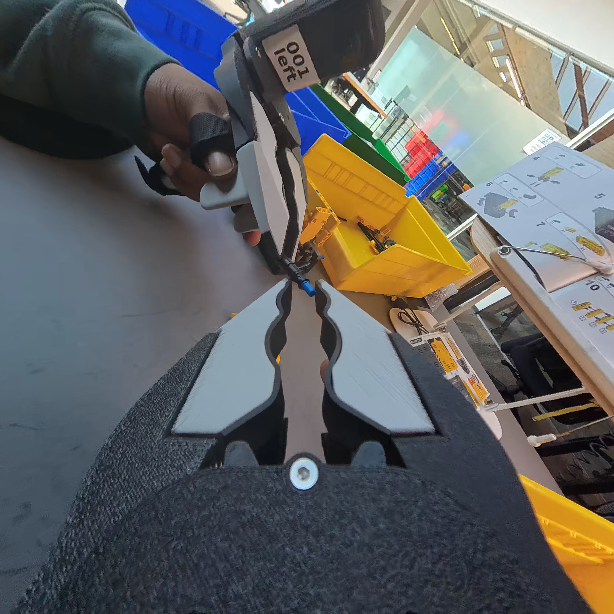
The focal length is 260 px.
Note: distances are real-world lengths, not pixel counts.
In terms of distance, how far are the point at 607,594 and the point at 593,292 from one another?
11.99 inches

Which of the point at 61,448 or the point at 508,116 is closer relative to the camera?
the point at 61,448

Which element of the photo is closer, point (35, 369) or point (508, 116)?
point (35, 369)

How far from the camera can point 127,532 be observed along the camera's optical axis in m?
0.044

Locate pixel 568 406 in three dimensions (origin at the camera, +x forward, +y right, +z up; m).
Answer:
(1.610, 1.634, -0.620)

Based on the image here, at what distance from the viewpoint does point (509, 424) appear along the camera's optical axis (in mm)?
447

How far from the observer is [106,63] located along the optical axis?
185 mm

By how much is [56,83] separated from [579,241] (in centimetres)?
50.1

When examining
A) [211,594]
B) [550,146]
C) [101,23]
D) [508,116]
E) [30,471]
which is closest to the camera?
[211,594]

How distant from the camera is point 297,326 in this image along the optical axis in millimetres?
267

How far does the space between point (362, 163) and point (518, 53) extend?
551.1 centimetres

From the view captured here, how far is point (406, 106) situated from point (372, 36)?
591.6 centimetres

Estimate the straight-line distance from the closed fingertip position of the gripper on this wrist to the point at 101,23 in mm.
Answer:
238

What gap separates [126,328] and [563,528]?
0.364 m

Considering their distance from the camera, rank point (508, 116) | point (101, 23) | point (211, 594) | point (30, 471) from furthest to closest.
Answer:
point (508, 116) > point (101, 23) > point (30, 471) > point (211, 594)

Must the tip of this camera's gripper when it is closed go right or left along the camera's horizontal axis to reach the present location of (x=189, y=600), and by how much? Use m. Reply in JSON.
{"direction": "left", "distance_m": 0.017}

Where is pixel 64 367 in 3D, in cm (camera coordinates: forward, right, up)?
(14.0, -13.2, -3.3)

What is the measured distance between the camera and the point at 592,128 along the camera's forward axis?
279.0 centimetres

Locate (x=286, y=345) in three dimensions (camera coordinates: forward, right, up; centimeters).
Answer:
(24.4, -2.0, -3.7)

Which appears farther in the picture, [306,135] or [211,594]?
[306,135]

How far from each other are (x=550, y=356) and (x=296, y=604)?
261.2 cm

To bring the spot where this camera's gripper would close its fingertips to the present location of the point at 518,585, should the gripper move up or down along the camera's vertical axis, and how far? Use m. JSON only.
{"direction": "down", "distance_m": 0.056}

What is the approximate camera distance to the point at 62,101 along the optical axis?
202mm

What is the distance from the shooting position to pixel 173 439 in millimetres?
61

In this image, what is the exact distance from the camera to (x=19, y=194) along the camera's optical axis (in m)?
0.175

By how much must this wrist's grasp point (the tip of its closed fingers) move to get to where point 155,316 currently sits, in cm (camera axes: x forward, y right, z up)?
(3.2, -10.9, -2.1)

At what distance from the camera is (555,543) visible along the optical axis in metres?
0.233
